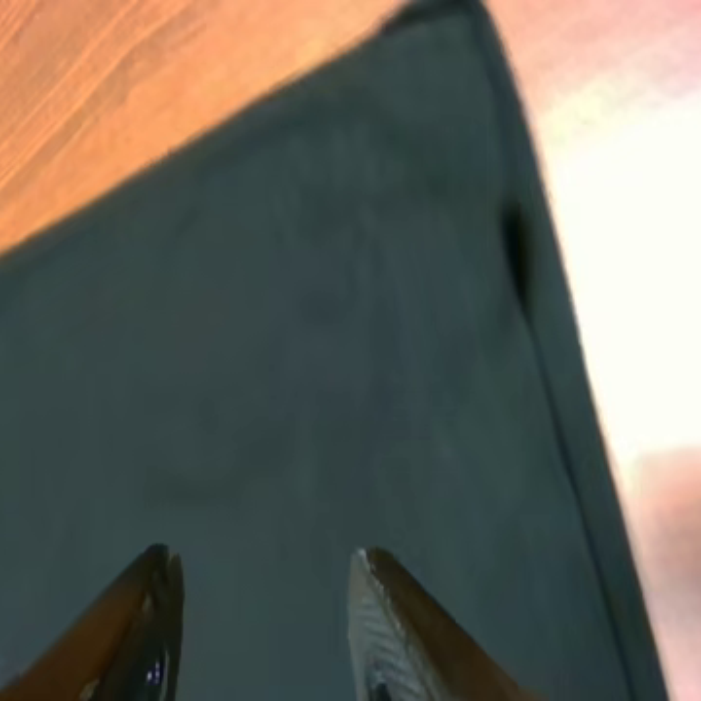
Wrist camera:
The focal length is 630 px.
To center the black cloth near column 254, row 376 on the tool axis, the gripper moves 0.2 in left and 2.1 in down.
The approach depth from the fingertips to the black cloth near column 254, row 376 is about 6.8 in.
